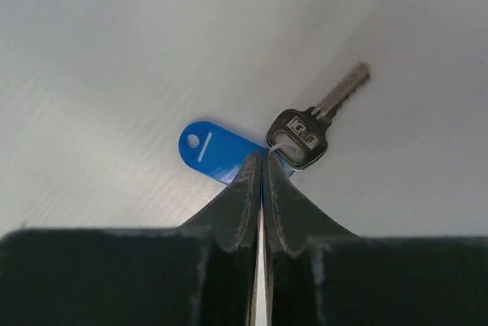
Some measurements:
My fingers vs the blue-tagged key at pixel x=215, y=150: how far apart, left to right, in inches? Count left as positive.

0.8

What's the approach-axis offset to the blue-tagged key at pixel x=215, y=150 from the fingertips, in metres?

0.012

